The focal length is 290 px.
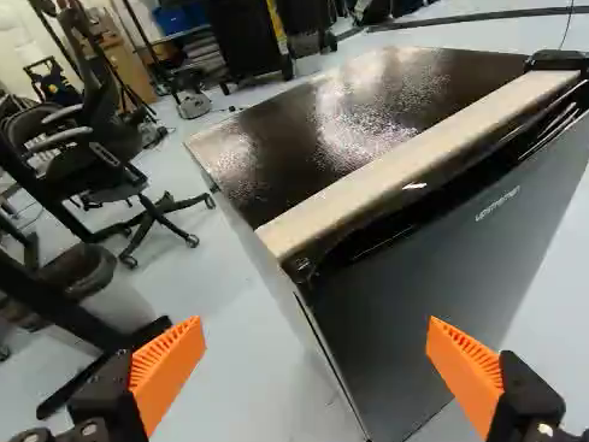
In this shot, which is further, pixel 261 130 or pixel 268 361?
pixel 268 361

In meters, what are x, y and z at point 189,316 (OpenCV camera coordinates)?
(-0.462, 0.424, 1.267)

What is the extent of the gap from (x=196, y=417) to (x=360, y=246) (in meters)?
0.998

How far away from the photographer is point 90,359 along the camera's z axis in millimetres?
1219

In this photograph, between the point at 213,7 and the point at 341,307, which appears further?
the point at 213,7

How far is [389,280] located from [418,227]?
2.21 inches

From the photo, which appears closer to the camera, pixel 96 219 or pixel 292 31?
pixel 96 219

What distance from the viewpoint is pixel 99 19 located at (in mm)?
3817

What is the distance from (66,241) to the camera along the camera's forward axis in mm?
2187

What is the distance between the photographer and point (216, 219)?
1811 mm

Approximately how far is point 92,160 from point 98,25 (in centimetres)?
353.7

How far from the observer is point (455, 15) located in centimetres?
412.0

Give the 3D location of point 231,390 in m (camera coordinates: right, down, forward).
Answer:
(-0.218, 0.588, 0.943)

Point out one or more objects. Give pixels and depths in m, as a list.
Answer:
- mini fridge (372, 99): 0.434 m

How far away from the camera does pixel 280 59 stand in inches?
149.94

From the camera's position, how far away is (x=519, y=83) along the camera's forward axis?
352 millimetres

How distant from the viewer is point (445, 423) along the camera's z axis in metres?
0.693

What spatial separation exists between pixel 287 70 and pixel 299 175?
384.8 centimetres
